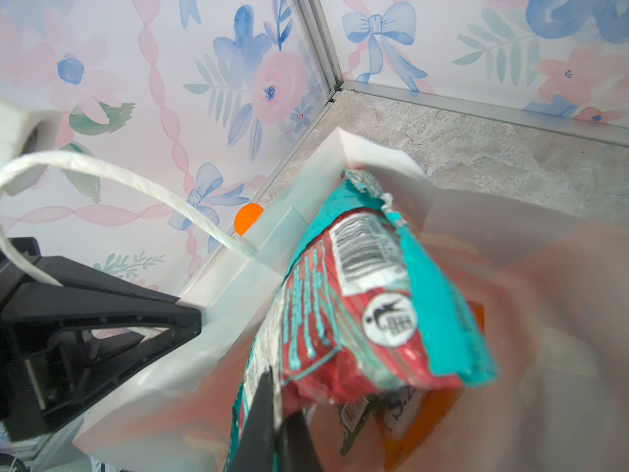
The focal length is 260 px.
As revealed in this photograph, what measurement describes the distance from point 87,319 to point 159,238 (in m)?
0.429

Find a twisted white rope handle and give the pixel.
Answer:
(103, 171)

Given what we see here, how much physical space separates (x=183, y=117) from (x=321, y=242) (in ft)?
1.452

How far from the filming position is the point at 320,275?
0.083 meters

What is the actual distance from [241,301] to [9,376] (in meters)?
0.103

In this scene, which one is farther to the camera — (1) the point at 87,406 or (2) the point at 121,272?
(2) the point at 121,272

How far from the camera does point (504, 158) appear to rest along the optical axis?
0.394 metres

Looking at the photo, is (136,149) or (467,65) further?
(467,65)

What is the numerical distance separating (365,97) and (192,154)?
1.145 ft

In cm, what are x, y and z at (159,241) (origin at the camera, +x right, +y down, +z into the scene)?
(-30.7, 1.0, 48.3)

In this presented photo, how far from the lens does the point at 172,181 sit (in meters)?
0.453

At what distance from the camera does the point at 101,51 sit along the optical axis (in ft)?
1.018

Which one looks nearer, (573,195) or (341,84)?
(573,195)

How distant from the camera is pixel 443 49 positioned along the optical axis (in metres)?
0.430

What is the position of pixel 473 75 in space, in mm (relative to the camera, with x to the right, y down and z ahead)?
(232, -225, 433)

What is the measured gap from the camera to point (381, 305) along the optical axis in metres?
0.068

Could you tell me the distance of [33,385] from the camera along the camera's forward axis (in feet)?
0.307

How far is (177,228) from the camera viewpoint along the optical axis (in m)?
0.499
